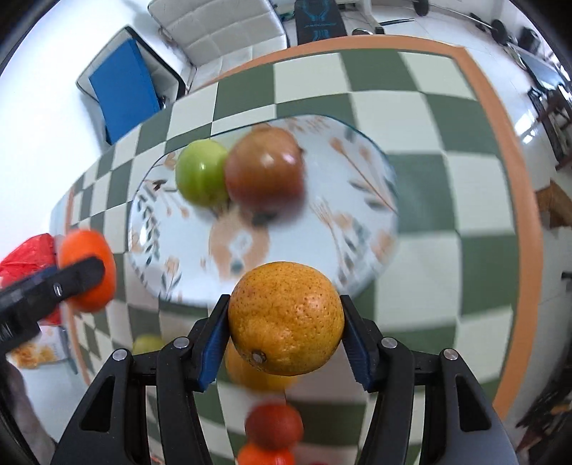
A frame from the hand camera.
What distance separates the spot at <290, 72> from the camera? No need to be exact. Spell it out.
Twenty-one centimetres
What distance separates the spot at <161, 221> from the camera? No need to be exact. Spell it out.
Twenty-three centimetres
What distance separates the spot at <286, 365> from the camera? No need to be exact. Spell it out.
Seven centimetres
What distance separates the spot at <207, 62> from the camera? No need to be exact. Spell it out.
Sixty-eight centimetres
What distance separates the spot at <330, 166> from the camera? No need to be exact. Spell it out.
Eighteen centimetres
